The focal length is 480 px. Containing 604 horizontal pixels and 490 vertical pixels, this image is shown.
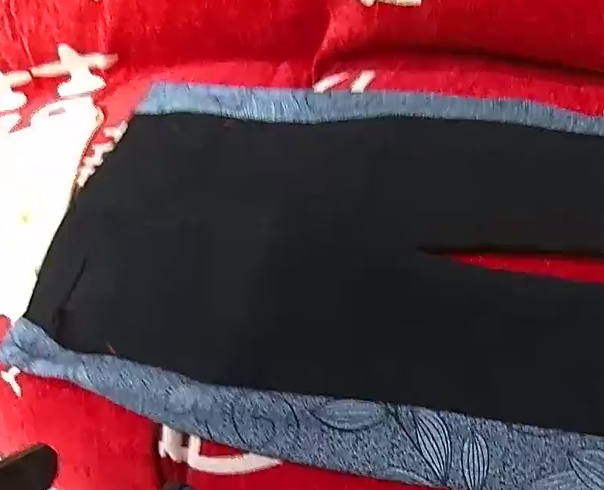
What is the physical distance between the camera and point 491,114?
0.414 m

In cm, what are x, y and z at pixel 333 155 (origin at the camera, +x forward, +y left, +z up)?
(43.7, -2.6, 8.3)

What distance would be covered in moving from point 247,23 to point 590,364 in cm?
51.3

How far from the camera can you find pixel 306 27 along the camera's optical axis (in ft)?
1.737

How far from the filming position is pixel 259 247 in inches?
15.13

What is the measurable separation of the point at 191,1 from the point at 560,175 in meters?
0.461

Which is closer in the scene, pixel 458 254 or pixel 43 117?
pixel 458 254

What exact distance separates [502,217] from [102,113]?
516 millimetres

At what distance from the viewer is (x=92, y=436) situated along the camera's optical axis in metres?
0.382

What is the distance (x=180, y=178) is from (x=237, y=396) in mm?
237

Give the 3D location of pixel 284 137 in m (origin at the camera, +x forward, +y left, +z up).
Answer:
(0.474, 0.020, 0.109)

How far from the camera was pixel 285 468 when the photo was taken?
1.039ft

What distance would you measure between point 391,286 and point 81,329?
0.275 metres

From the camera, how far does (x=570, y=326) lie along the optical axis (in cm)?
28.1

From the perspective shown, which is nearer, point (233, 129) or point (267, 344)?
point (267, 344)

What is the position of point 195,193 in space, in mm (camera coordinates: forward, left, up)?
(448, 102, 52)

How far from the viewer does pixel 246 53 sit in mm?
579

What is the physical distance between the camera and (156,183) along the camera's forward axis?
0.467 meters

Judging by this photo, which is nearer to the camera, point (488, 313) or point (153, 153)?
point (488, 313)

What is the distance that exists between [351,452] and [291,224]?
18.6 cm

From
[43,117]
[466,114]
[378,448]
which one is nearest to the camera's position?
[378,448]

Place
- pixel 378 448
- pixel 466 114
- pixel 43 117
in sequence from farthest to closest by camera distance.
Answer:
1. pixel 43 117
2. pixel 466 114
3. pixel 378 448

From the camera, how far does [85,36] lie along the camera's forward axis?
59.6 centimetres
